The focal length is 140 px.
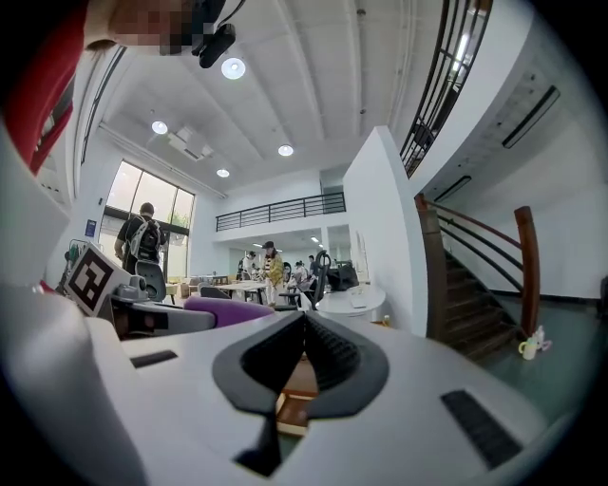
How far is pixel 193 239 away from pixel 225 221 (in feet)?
4.735

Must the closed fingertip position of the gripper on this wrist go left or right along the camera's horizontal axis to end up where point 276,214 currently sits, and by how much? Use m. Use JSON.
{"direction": "left", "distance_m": 1.004}

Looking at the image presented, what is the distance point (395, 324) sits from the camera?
0.893 metres

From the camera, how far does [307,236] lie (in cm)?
504.1

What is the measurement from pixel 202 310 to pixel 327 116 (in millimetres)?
5311

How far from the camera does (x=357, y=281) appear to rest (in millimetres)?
1369

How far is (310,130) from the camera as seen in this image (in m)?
4.065

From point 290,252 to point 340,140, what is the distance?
15.915 ft

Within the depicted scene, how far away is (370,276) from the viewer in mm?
1825

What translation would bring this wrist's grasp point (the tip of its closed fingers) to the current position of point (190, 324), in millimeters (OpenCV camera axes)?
(-118, 39, 11)

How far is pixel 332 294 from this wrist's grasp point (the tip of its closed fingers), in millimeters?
1065

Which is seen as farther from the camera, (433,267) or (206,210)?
(206,210)

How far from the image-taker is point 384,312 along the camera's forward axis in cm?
119.6

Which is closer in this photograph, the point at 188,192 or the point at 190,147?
the point at 190,147

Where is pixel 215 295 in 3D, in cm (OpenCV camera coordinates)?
(-99.5, 61.5, 136.8)

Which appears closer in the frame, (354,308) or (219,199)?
(354,308)

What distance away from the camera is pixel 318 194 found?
189.91 inches

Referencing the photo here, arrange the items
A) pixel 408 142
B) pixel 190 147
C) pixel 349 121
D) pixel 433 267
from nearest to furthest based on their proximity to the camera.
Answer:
pixel 433 267 < pixel 408 142 < pixel 190 147 < pixel 349 121

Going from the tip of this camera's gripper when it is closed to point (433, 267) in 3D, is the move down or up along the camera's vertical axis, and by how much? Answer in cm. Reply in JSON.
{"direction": "down", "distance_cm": 10.2}

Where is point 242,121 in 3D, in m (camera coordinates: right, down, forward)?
(-1.886, -3.540, 3.378)

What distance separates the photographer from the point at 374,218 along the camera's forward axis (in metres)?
1.386

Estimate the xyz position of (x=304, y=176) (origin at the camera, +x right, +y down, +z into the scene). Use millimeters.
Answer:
(-46, -2382, 5082)

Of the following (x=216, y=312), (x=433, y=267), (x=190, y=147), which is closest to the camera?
(x=216, y=312)

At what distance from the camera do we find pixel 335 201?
15.165ft

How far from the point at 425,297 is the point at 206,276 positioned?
5.425 m

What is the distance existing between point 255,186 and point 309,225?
2.889 meters

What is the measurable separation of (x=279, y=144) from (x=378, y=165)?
4.559 m
